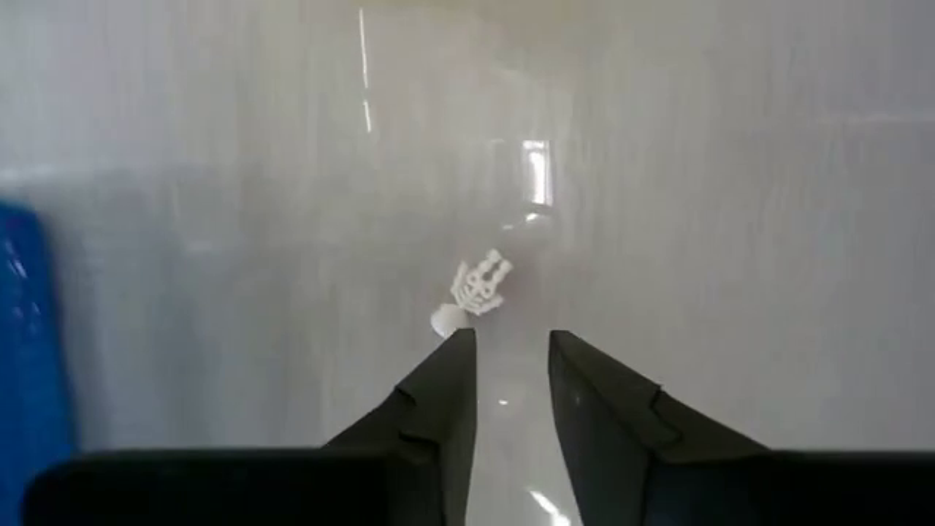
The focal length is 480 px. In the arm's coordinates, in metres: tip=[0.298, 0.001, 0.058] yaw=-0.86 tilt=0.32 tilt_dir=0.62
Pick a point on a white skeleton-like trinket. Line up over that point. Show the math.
White skeleton-like trinket: pixel (475, 287)
Going straight down, the gripper lands at: (495, 314)
Gap right in the image ≈ -0.007 m
Gap up in the image ≈ 0.010 m
Image right, in the arm's axes = (cos(yaw), sin(yaw)) = (cos(-0.86), sin(-0.86)) = (0.652, -0.758)
Image up, in the arm's axes = (-sin(yaw), cos(yaw)) = (0.758, 0.652)
Move = gap right × image right + gap up × image up = -0.007 × (0.652, -0.758) + 0.010 × (0.758, 0.652) = (0.003, 0.012) m
New position = tip + move = (0.298, 0.001) + (0.003, 0.012) = (0.301, 0.013) m
Distance to move = √(0.003² + 0.012²) = 0.012 m
Lined up already (within 0.02 m)? 0.012 < 0.02, so yes
